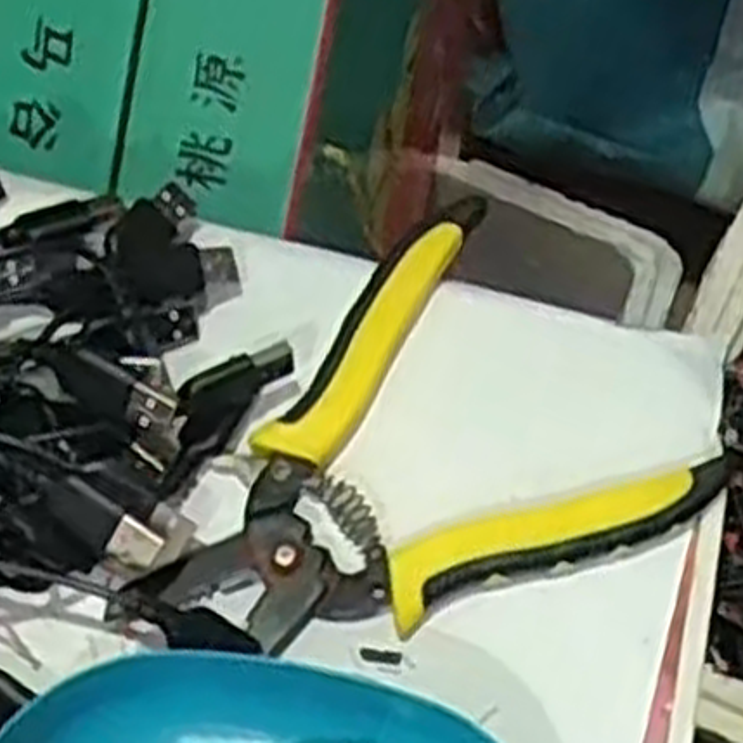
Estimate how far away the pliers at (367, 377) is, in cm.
37.5
